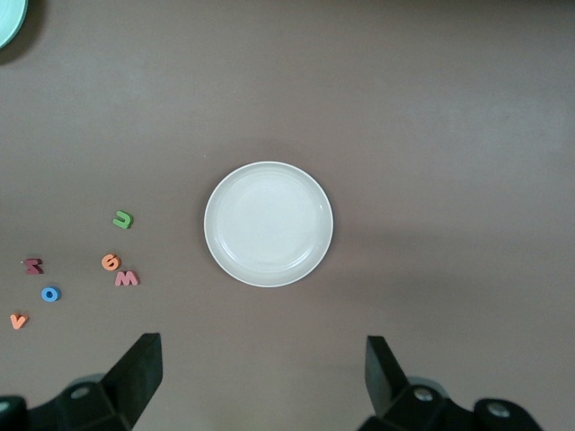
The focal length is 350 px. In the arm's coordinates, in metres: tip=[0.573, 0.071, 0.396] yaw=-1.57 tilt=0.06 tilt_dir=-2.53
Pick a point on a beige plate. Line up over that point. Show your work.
Beige plate: pixel (268, 225)
Going straight down, the gripper lands at: (272, 214)
Gap right in the image ≈ -0.006 m
Gap up in the image ≈ -0.018 m
Image right, in the arm's axes = (cos(yaw), sin(yaw)) = (cos(-1.57), sin(-1.57)) = (0.001, -1.000)
Image up, in the arm's axes = (-sin(yaw), cos(yaw)) = (1.000, 0.001)
Move = gap right · image right + gap up · image up = -0.006 · (0.001, -1.000) + (-0.018) · (1.000, 0.001) = (-0.018, 0.006) m
Goal = tip + move = (0.573, 0.071) + (-0.018, 0.006) = (0.555, 0.077) m
Length of the move = √((-0.018)² + 0.006²) = 0.019 m
Already lined up (within 0.02 m)? 0.019 < 0.02, so yes
